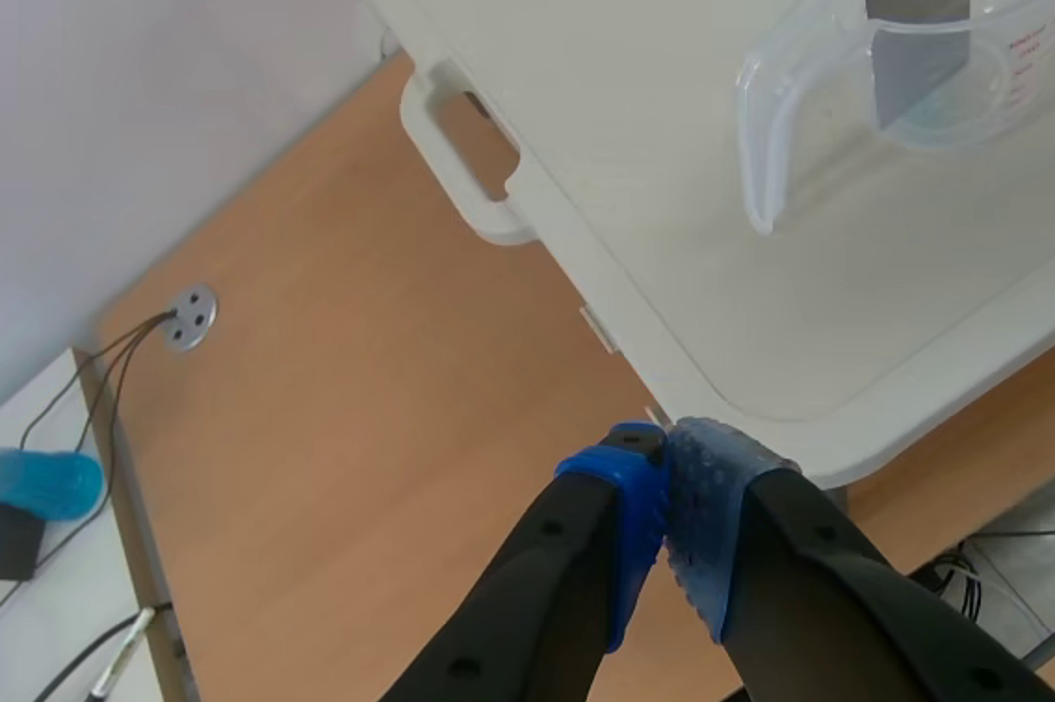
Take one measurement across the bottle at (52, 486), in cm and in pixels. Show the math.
Physical span ≈ 6.2 cm
Endpoints: (52, 454), (52, 519)
Span in pixels = 519 − 454 = 65 px
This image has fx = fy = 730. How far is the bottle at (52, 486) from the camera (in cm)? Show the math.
Distance from the camera = focal length × physical span ÷ span in pixels = 730 × 6.2 ÷ 65 = 69.6 cm
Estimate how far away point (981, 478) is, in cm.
45.6
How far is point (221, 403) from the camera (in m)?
0.70
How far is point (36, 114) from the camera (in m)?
0.63
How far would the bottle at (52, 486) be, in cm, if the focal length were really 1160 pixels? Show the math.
Distance from the camera = focal length × physical span ÷ span in pixels = 1160 × 6.2 ÷ 65 = 110.6 cm
